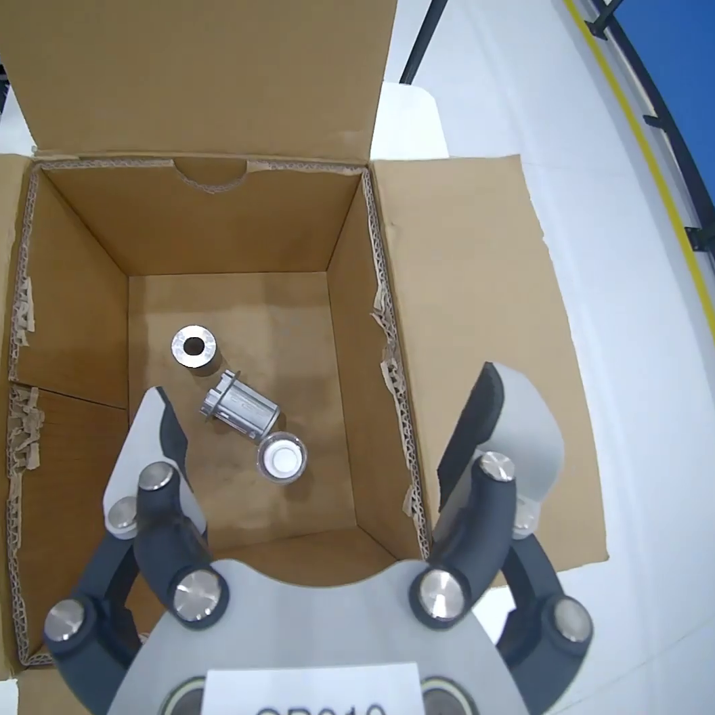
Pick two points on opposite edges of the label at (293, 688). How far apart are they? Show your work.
Real size ≈ 3.2 cm
Endpoints: (204, 688), (420, 688)
Size in the image = 420 - 204 = 216 px
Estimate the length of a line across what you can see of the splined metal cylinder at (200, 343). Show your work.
Real size ≈ 3.7 cm
Endpoints: (187, 367), (209, 330)
Size in the image = sqrt((209 - 187)^2 + (367 - 330)^2) = 43 px
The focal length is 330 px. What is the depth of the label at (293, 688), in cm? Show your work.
Distance = focal length * real size / size in the image = 330 * 3.2 / 216 = 4.9 cm
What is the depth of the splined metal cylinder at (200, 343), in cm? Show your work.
Distance = focal length * real size / size in the image = 330 * 3.7 / 43 = 28.4 cm
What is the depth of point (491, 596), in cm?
34.4
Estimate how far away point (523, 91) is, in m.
1.436
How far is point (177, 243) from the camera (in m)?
0.305
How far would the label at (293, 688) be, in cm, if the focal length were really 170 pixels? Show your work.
Distance = focal length * real size / size in the image = 170 * 3.2 / 216 = 2.5 cm
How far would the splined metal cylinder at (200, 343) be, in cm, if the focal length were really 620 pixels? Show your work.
Distance = focal length * real size / size in the image = 620 * 3.7 / 43 = 53.3 cm
